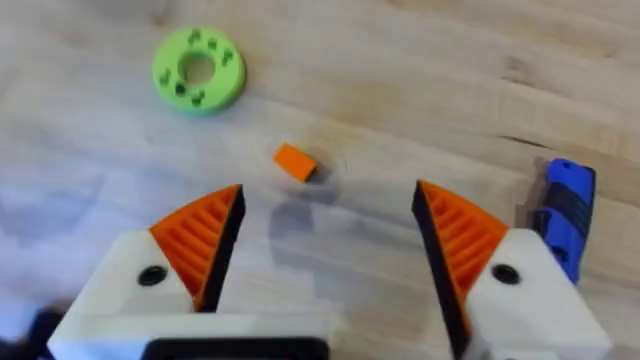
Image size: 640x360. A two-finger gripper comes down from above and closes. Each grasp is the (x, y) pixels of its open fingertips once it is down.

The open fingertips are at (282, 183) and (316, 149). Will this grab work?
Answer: Yes

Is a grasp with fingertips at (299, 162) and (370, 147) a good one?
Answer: No

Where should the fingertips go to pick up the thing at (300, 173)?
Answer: [[281, 182], [307, 142]]

